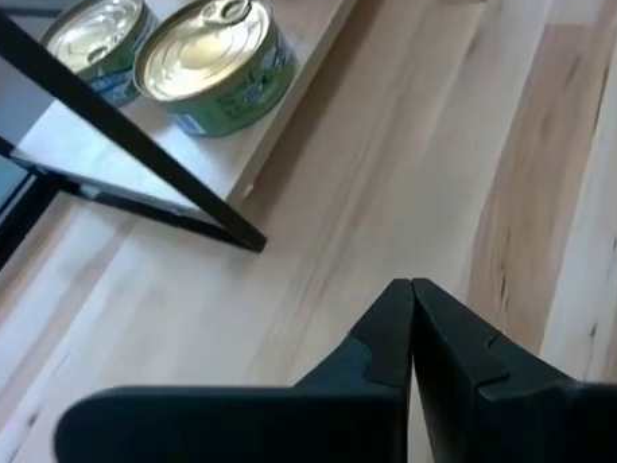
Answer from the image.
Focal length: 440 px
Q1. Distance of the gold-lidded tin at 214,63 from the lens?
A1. 22.8 centimeters

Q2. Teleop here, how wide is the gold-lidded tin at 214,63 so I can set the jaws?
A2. 7.4 centimeters

